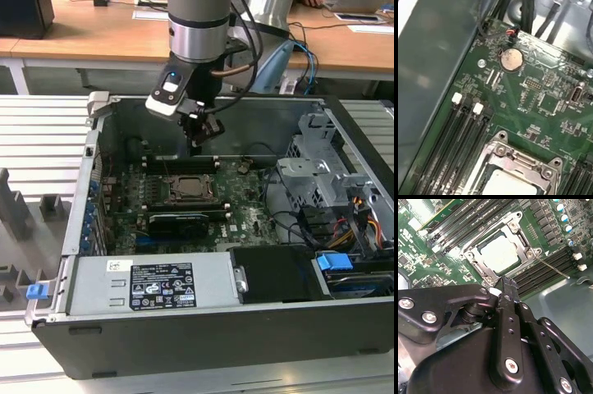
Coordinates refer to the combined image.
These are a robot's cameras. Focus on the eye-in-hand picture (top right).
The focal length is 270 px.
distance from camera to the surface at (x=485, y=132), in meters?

Roughly 0.248 m.

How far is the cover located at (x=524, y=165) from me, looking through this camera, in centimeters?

Roughly 23.9 cm.

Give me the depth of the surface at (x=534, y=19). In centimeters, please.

Roughly 27.6 cm.

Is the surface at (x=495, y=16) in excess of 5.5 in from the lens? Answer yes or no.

Yes.

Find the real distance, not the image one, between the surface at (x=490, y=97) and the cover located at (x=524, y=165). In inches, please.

Roughly 2.7 in.

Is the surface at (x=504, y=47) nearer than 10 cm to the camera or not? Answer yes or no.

No.

